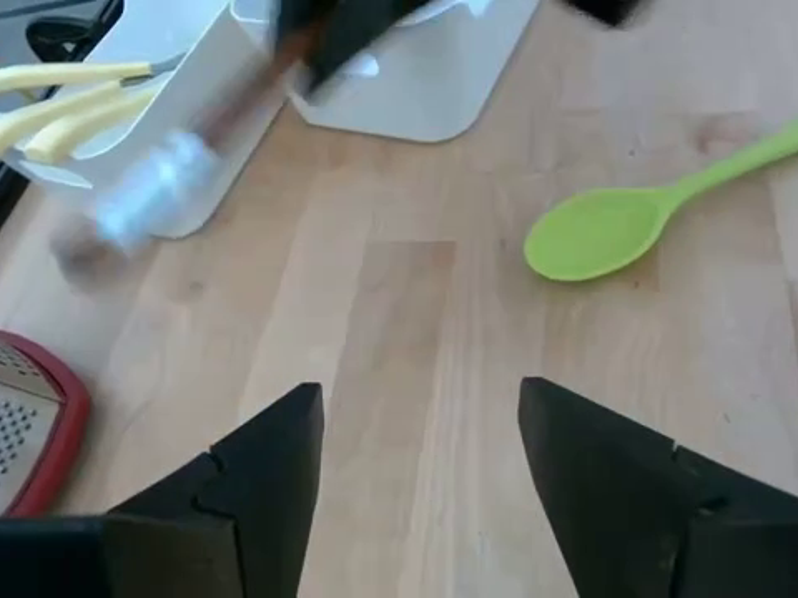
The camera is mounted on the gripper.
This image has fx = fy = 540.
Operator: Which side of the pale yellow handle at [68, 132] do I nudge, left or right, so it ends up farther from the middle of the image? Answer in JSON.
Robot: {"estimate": "right"}
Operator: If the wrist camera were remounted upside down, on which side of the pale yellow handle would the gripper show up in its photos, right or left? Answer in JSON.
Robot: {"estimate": "left"}
